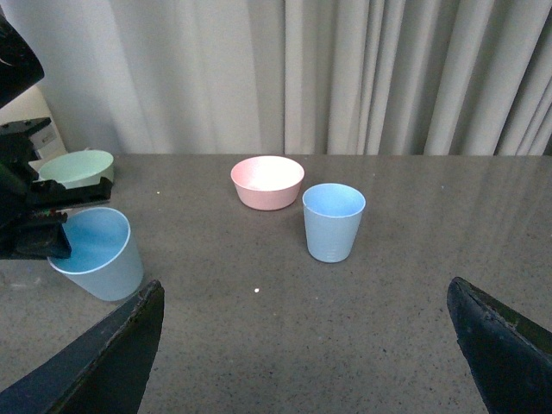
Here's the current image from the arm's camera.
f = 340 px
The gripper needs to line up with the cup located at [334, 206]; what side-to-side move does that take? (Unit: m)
0.069 m to the right
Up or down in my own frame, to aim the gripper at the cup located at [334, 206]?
down
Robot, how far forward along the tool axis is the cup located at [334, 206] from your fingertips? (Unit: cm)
approx. 32.8 cm
